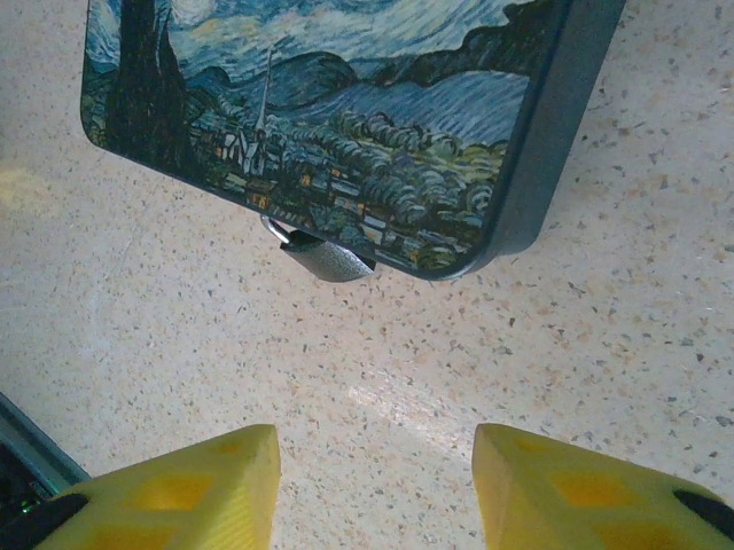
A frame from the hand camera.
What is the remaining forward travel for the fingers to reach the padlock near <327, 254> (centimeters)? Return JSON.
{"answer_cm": 10.1}

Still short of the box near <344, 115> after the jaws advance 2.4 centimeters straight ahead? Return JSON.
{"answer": true}

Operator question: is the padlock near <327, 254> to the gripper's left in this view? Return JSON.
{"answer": true}

